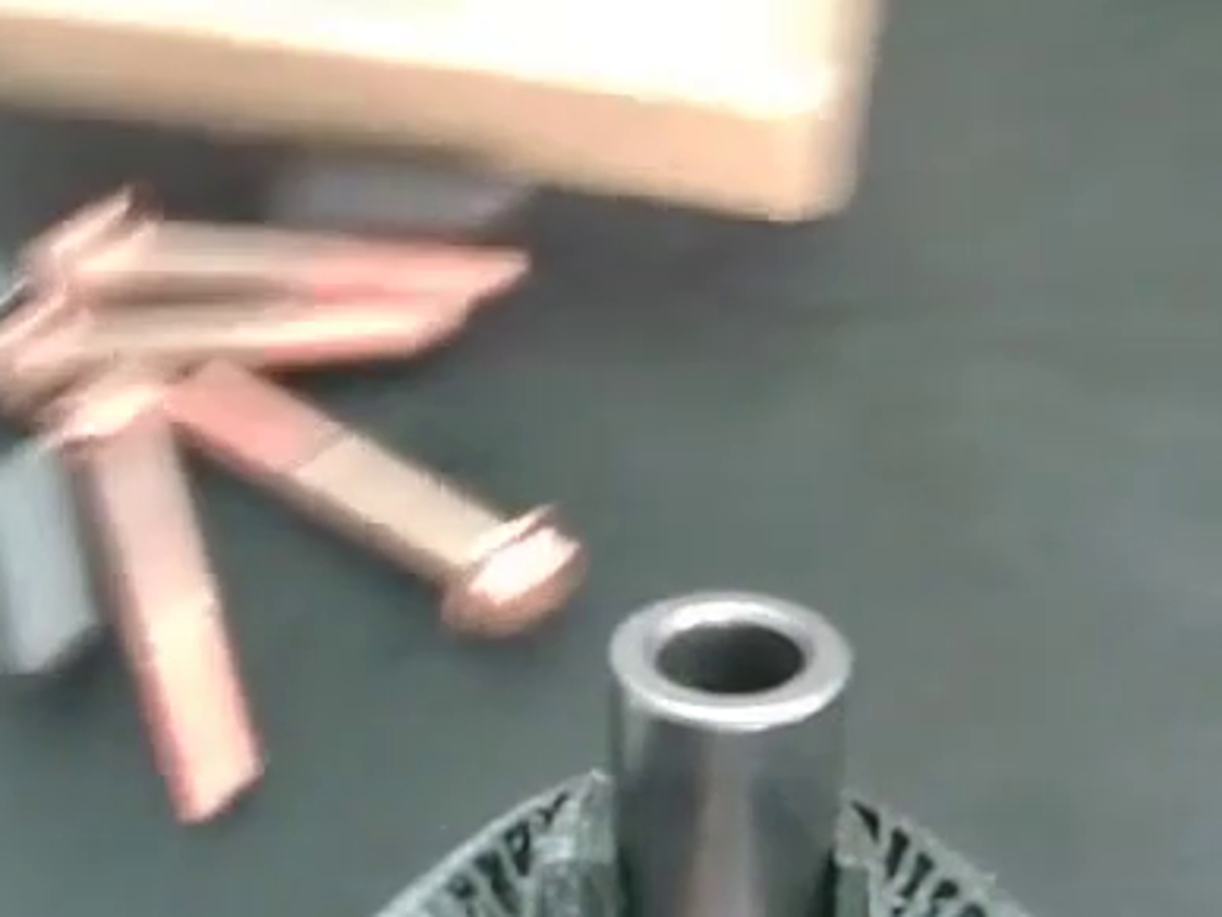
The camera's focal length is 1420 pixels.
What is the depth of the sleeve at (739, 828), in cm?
11.6
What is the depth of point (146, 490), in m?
0.24
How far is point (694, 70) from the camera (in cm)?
21.4
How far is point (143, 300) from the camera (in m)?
0.25
